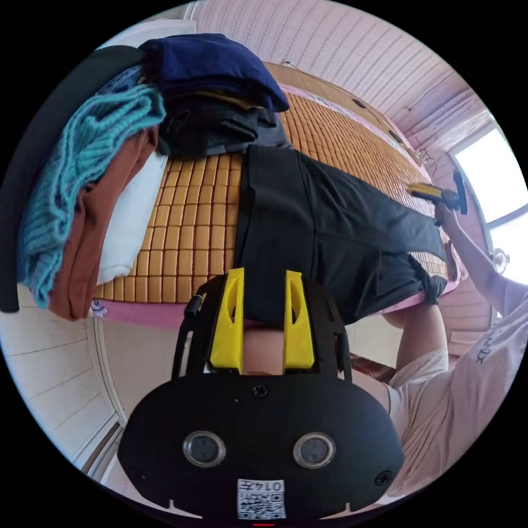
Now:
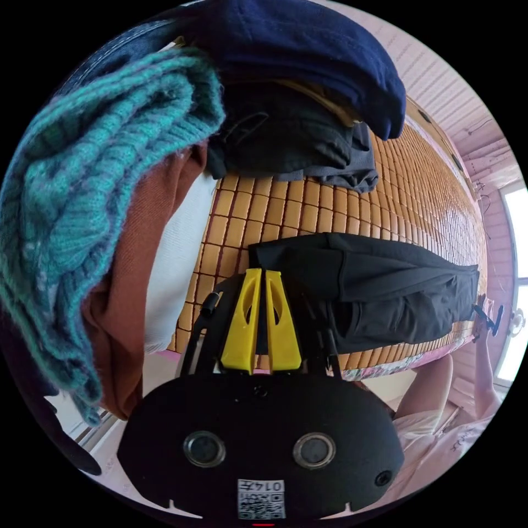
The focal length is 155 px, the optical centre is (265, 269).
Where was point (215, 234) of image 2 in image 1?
[166, 199]
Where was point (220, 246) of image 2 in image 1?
[170, 205]
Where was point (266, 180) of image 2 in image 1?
[202, 160]
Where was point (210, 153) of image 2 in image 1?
[160, 139]
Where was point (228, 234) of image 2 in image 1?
[175, 196]
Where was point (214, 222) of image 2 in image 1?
[165, 191]
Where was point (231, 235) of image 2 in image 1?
[178, 197]
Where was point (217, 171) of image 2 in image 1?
[165, 151]
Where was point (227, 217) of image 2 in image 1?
[175, 187]
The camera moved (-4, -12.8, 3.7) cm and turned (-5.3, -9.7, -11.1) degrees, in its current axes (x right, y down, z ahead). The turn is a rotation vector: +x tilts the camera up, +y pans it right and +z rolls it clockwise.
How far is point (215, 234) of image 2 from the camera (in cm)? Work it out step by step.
Same point in image 1: (166, 199)
Lens distortion: too large to triangulate
Depth ≈ 20.0 cm
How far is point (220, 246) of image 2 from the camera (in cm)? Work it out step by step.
Same point in image 1: (170, 205)
Lens distortion: too large to triangulate
Depth ≈ 20.1 cm
